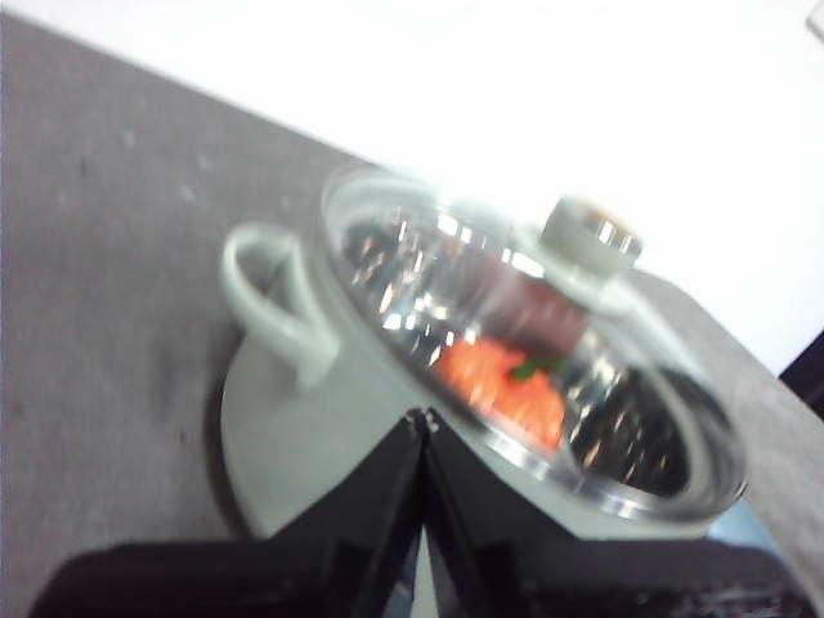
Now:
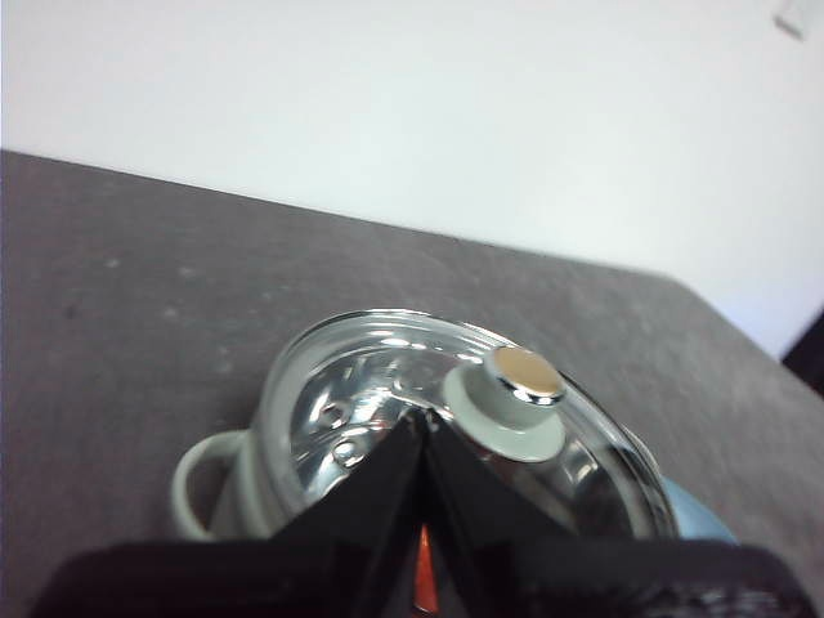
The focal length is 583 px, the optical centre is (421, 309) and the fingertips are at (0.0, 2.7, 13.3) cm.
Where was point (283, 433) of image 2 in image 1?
[339, 242]
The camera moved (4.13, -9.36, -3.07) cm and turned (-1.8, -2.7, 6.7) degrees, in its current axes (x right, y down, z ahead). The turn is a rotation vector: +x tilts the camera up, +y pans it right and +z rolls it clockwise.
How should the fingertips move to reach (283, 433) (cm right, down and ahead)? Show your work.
Same point in image 1: (339, 242)
Lens distortion: small
With the camera's turn undone = (339, 242) rotated by (1.8, 2.7, -6.7) degrees = (358, 232)
Disparity in y = 232 - 433 = -201 px
Pixels from centre = 232 - 309 = -77 px
Depth = (focal length * move down - pixels from centre * move ahead) / disparity = (583 * (-9.36) - (-77) * (-3.07)) / (-201) = (-5456.88 - 236.39) / (-201) = -5693.27 / (-201) = 28.3 cm
Right of the camera = (x - centre x) * depth / focal length = (283 - 421) * 28.3 / 583 = -6.7 cm
Down from the camera = (y - centre y) * depth / focal length = (433 - 309) * 28.3 / 583 = 6.0 cm
From the fingertips = (right, down, depth) - fingertips = (-6.7, 6.0, 28.3) - (0.0, 2.7, 13.3) = (-6.7, 3.3, 15.0) cm
If I closed now, would that point be between the fingertips? no
